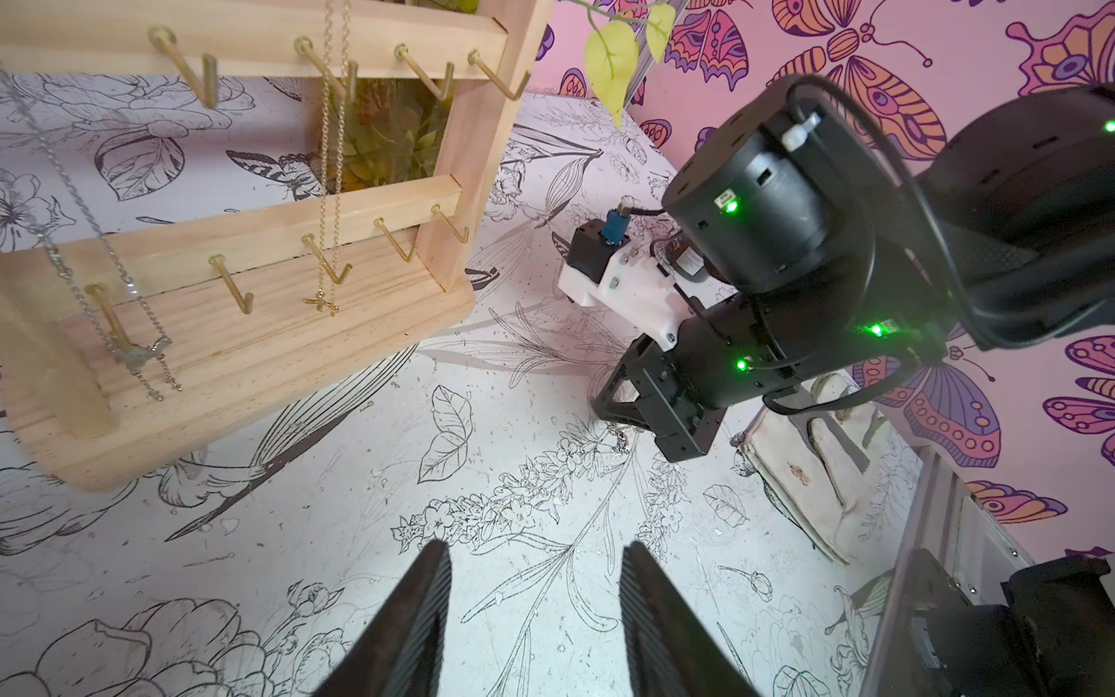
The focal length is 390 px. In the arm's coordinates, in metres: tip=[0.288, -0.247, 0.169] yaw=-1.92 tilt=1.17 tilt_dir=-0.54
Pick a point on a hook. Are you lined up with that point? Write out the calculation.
Hook: at (203, 85)
Where the gripper would land, going straight down: (416, 619)
Gap right in the picture ≈ -0.119 m
Gap up in the picture ≈ 0.115 m
Picture right, in the arm's axes = (cos(yaw), sin(yaw)) = (cos(-1.92), sin(-1.92)) = (-0.342, -0.940)
Picture up, in the arm's axes = (-sin(yaw), cos(yaw)) = (0.940, -0.342)
Move = gap right · picture right + gap up · picture up = -0.119 · (-0.342, -0.940) + 0.115 · (0.940, -0.342) = (0.149, 0.073) m
New position = tip + move = (0.288, -0.247) + (0.149, 0.073) = (0.437, -0.174) m
Length of the move = √(0.149² + 0.073²) = 0.166 m
Lined up (within 0.02 m)? 0.166 ≥ 0.02, so no
